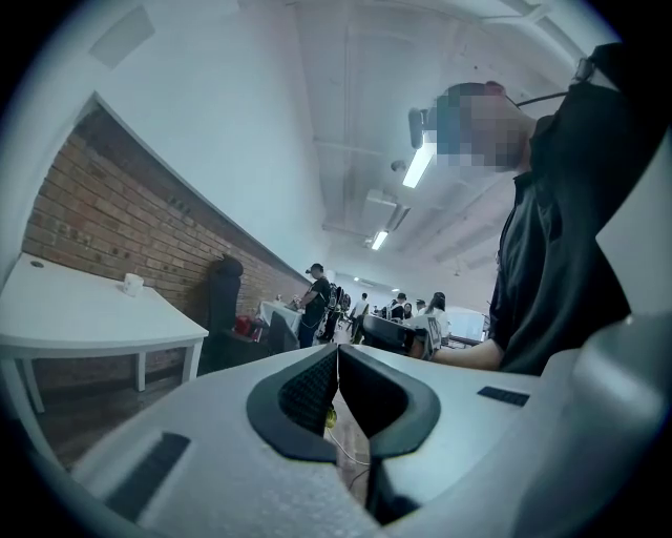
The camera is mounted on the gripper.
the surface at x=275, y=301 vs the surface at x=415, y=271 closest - the surface at x=275, y=301
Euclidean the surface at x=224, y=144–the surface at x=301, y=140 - 128 centimetres
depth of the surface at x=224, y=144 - 77 centimetres
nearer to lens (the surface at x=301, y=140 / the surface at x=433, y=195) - the surface at x=301, y=140
